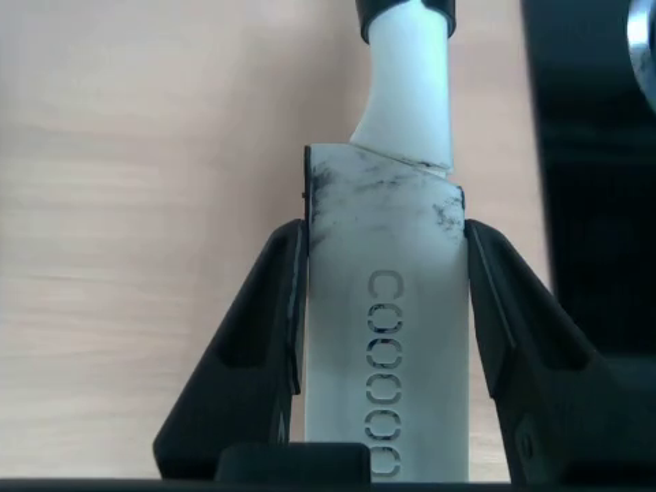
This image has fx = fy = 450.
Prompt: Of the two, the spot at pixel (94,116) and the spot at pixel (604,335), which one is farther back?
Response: the spot at pixel (94,116)

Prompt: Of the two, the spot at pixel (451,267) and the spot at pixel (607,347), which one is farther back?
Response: the spot at pixel (607,347)

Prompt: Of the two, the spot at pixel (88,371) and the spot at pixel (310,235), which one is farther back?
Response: the spot at pixel (88,371)

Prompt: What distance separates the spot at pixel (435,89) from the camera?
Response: 0.149m

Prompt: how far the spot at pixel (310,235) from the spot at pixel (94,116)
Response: 0.251m

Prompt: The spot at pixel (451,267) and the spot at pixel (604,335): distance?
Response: 0.162m

